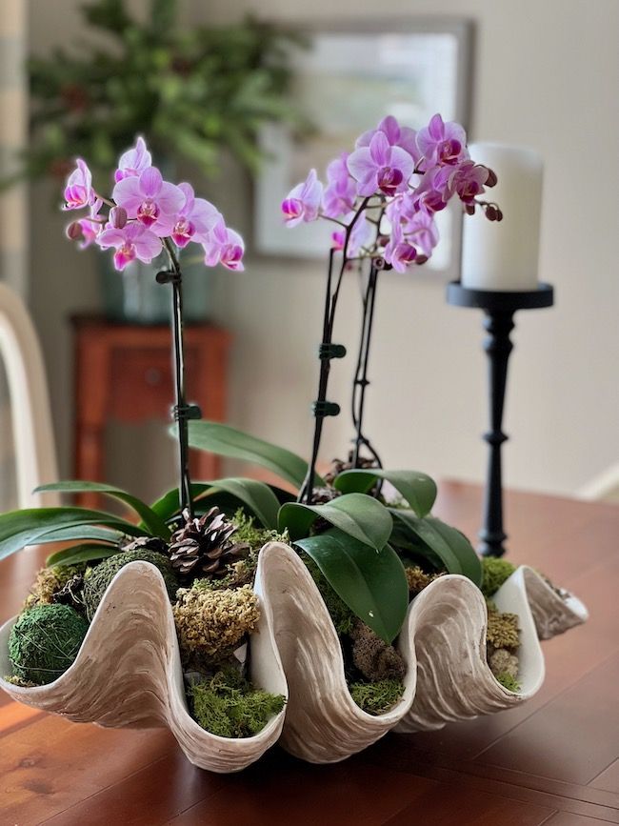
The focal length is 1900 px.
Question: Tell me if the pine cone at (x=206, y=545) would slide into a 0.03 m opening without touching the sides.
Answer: No

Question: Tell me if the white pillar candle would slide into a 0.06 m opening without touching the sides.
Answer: No

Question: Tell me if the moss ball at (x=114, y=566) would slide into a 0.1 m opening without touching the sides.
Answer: Yes

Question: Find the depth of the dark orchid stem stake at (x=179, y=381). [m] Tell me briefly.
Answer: Depth: 1.67 m.

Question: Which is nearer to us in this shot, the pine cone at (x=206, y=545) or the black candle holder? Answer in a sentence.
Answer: The pine cone is closer to the camera.

